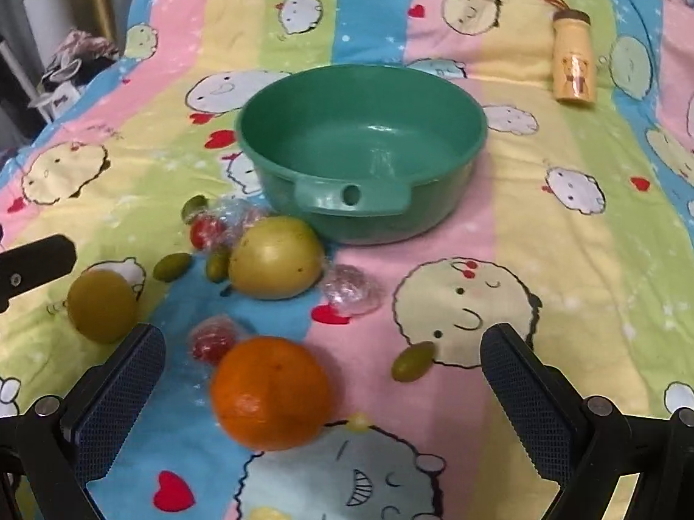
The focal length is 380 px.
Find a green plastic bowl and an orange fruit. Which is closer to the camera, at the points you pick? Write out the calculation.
Green plastic bowl: at (368, 154), depth ≈ 38.2 cm
Orange fruit: at (270, 392), depth ≈ 16.6 cm
Depths: 16.6 < 38.2
Answer: orange fruit
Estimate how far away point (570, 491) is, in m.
0.042
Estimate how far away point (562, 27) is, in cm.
41.6
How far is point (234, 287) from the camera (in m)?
0.255
